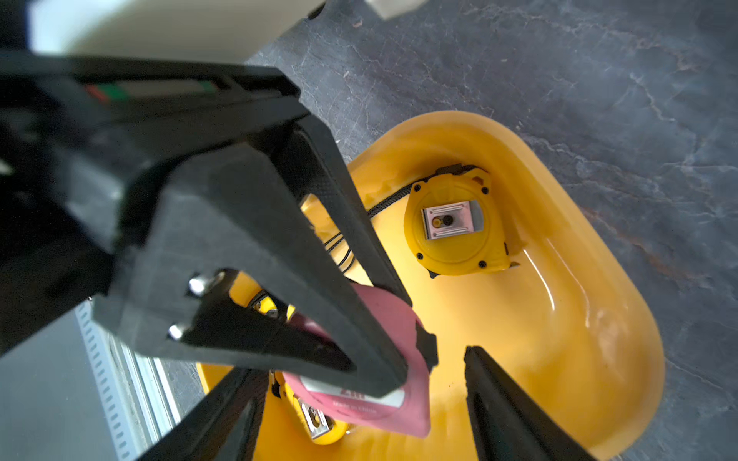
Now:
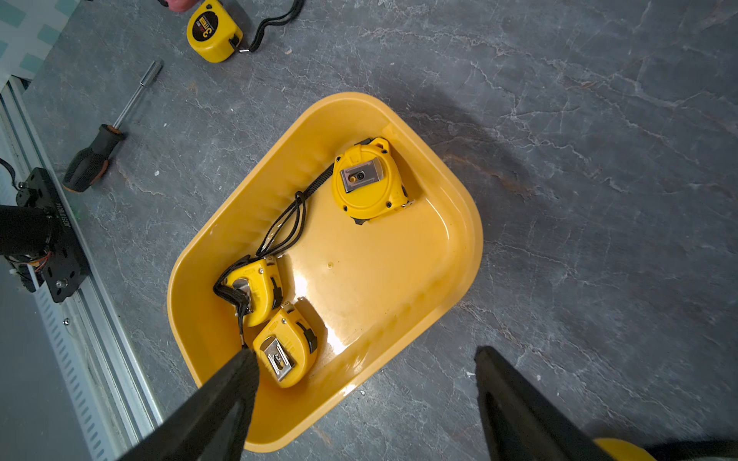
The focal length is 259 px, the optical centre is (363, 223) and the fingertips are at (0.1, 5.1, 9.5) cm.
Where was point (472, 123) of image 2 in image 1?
[615, 166]
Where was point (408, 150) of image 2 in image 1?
[530, 195]
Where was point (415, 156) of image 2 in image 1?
[540, 205]
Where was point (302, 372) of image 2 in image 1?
[338, 436]
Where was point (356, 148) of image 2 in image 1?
[445, 180]
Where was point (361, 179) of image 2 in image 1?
[448, 225]
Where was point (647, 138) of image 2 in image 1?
out of view
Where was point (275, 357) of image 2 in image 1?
[309, 409]
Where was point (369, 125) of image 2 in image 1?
[469, 150]
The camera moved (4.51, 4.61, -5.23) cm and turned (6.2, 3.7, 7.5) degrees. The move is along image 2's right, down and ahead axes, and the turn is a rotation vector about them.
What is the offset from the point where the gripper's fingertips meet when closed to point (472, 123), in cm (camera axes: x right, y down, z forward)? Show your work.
Match in image 1: (615, 166)
Lens distortion: small
Corrected for the turn = (615, 166) rotated by (-6.2, -3.7, -7.5) degrees = (572, 168)
Shift in x = 572 − 472 = 100 px
Pixels from centre = 572 − 363 = 209 px
Depth = (focal length × move right − pixels from centre × move ahead) / shift = (259 × 4.51 − 209 × (-5.23)) / 100 = (1168.09 − (-1093.07)) / 100 = 2261.16 / 100 = 22.6 cm
Right of the camera ≈ 9.5 cm
Down from the camera ≈ -8.1 cm
Offset = (right, down, depth) − fingertips = (9.5, -8.1, 22.6) − (0.1, 5.1, 9.5) = (9.4, -13.2, 13.1) cm
If I closed now, would that point be between the fingertips? no
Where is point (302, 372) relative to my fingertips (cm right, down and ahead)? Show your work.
Match in image 1: (338, 436)
Lens distortion: small
Corrected for the turn = (338, 436) rotated by (-6.2, -3.7, -7.5) degrees = (351, 492)
Shift in y = 492 − 372 = 120 px
Pixels from centre = 492 − 223 = 269 px
Depth = (focal length × move down − pixels from centre × move ahead) / shift = (259 × 4.61 − 269 × (-5.23)) / 120 = (1193.99 − (-1406.87)) / 120 = 2600.86 / 120 = 21.7 cm
Right of the camera ≈ -5.1 cm
Down from the camera ≈ 11.7 cm
Offset = (right, down, depth) − fingertips = (-5.1, 11.7, 21.7) − (0.1, 5.1, 9.5) = (-5.2, 6.6, 12.2) cm
If I closed now, would that point be between the fingertips? no
